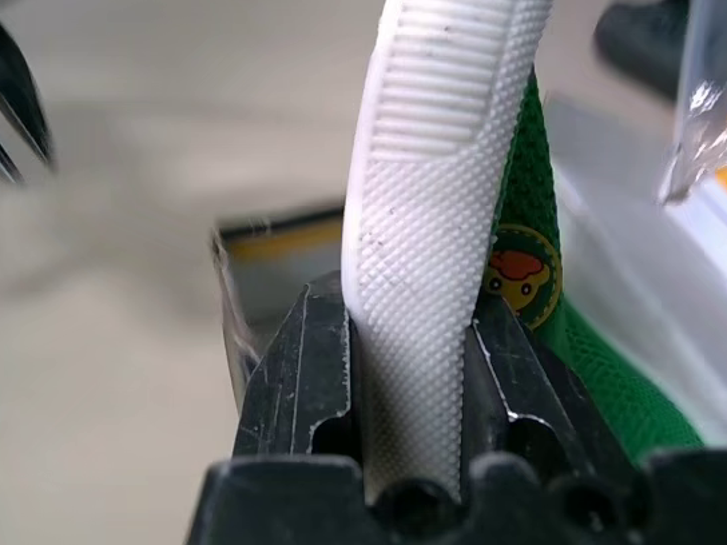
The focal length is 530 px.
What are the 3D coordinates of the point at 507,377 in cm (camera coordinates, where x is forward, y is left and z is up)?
(6.7, -1.8, -1.3)

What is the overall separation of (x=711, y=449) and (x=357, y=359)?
0.142ft

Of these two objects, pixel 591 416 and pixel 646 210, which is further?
pixel 646 210

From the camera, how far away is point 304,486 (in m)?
0.058

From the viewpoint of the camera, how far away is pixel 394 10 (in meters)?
0.070

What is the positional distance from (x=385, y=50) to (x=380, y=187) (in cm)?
1.8

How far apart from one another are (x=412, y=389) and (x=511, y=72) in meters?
0.047

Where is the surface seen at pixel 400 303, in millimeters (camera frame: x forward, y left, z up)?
(75, -5, -4)

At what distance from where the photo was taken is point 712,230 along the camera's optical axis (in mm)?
281

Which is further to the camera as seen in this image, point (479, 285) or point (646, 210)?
point (646, 210)

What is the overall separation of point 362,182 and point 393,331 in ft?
0.071

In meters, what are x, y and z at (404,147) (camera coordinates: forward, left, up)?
(0.072, -0.006, 0.017)

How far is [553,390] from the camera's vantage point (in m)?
0.066

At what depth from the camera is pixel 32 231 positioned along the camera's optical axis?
259 millimetres

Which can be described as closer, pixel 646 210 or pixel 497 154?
pixel 497 154

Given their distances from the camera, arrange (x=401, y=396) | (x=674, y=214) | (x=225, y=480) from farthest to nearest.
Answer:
1. (x=674, y=214)
2. (x=401, y=396)
3. (x=225, y=480)

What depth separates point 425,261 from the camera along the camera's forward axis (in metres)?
0.074

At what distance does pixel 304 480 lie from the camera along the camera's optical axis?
0.192 ft

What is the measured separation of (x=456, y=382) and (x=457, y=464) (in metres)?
0.013

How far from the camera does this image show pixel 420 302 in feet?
0.245

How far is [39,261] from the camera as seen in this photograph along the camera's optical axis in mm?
249

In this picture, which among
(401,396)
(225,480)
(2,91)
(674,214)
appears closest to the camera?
(225,480)
